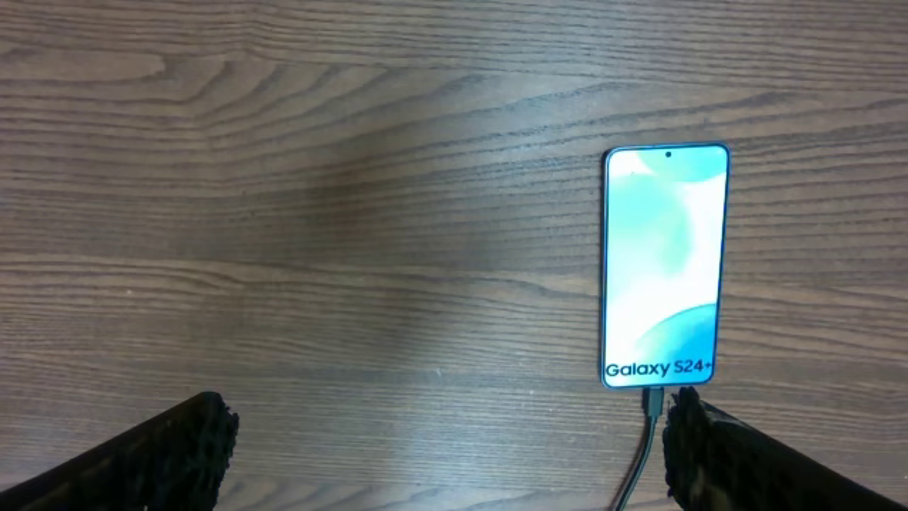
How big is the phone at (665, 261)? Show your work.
Physical size: about 15.5 cm
Opposite edges: (663, 384), (667, 145)
Size in pixels = sqrt((667 - 663)^2 + (384 - 145)^2) = 239 px
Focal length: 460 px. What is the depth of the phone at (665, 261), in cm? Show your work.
Distance = focal length * physical size / size in pixels = 460 * 15.5 / 239 = 29.8 cm
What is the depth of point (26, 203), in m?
0.285
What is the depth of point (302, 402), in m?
0.315
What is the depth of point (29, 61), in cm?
26.7
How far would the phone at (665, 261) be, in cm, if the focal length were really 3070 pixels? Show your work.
Distance = focal length * physical size / size in pixels = 3070 * 15.5 / 239 = 199.1 cm
